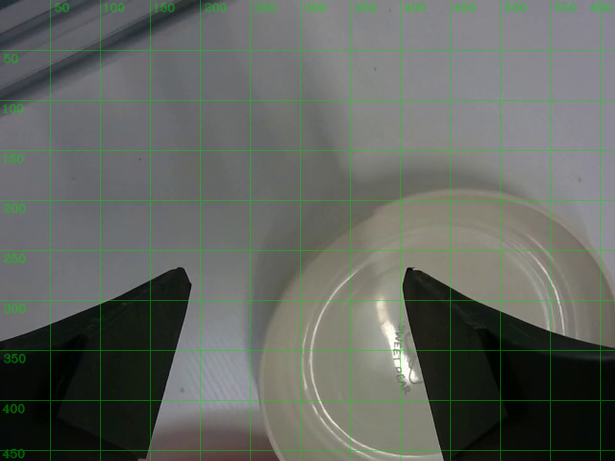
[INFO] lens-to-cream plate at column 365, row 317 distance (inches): 8.3
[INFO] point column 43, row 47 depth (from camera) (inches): 7.0
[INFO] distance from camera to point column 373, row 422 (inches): 8.7
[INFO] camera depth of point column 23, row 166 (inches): 7.3
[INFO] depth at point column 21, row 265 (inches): 7.6
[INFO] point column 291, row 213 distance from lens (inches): 7.9
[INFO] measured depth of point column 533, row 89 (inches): 7.8
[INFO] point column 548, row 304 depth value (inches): 8.4
